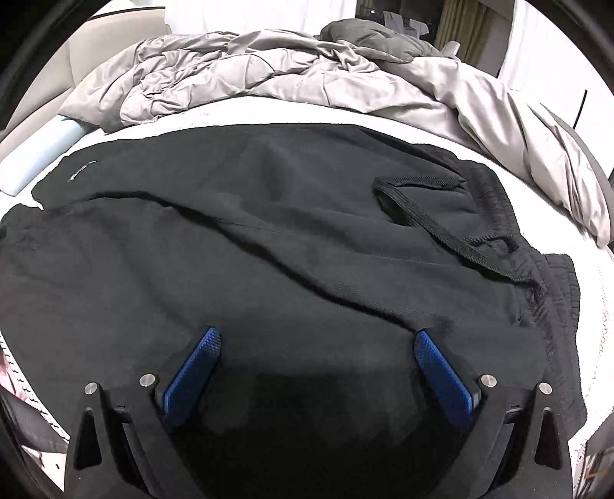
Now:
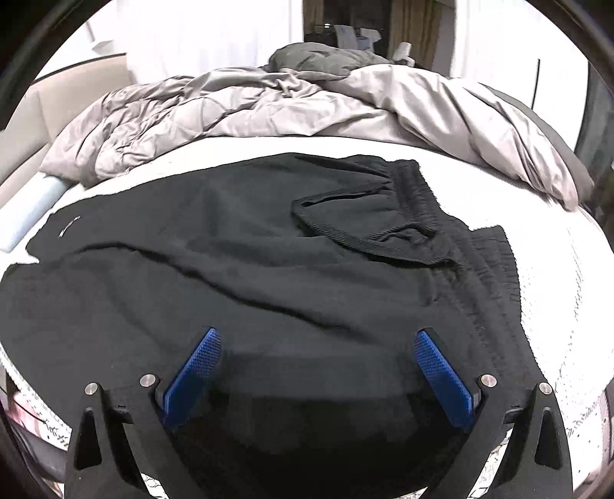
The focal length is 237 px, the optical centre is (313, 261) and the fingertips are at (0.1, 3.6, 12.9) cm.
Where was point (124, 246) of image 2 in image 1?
[149, 198]
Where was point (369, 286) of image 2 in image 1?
[467, 294]
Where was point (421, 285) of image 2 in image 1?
[506, 302]
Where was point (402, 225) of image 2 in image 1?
[495, 235]
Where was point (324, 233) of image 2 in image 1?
[421, 224]
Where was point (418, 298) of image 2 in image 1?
[504, 315]
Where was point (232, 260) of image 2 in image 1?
[309, 235]
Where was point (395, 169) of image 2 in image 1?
[467, 169]
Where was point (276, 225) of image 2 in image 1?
[355, 202]
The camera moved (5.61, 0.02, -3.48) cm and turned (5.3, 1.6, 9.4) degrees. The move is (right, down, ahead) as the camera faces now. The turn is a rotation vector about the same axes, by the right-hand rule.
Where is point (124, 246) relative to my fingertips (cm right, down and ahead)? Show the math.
In image 1: (149, 198)
Lens distortion: too large to triangulate
Depth ≈ 21.8 cm
Right of the camera ≈ -23.1 cm
Down from the camera ≈ -1.8 cm
Offset = (right, down, depth) − fingertips = (-23.1, -1.8, 21.8) − (0.1, 3.6, 12.9) = (-23.2, -5.4, 8.9) cm
Between the fingers? no
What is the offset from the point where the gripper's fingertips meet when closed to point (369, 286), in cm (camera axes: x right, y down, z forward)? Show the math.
In image 1: (467, 294)
Lens distortion: too large to triangulate
Depth ≈ 15.9 cm
Right of the camera = (x − centre x) × depth / focal length = (369 − 313) × 15.9 / 237 = 3.8 cm
Down from the camera = (y − centre y) × depth / focal length = (286 − 261) × 15.9 / 237 = 1.7 cm
Offset = (right, down, depth) − fingertips = (3.8, 1.7, 15.9) − (0.1, 3.6, 12.9) = (3.7, -1.9, 3.0) cm
Between the fingers? no
